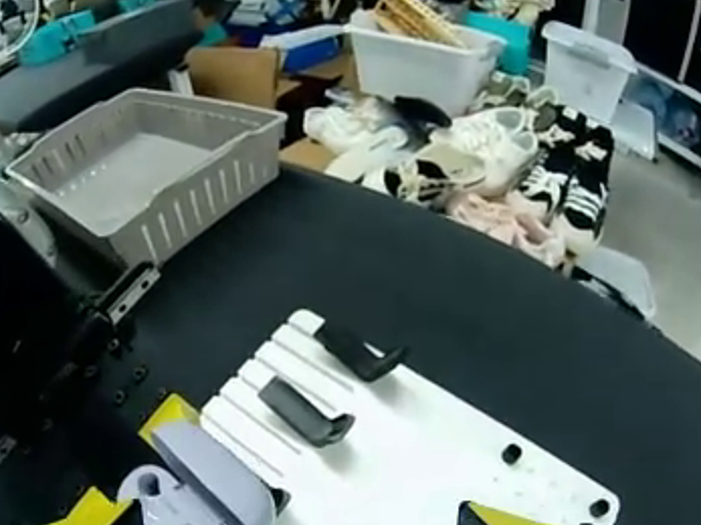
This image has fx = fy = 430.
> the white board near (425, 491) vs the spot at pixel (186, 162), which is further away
The spot at pixel (186, 162).
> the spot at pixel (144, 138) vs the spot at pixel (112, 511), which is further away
The spot at pixel (144, 138).
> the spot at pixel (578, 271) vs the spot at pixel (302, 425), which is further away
The spot at pixel (578, 271).
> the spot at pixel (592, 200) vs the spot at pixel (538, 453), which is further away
The spot at pixel (592, 200).
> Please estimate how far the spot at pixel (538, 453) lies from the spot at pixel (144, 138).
676 mm.
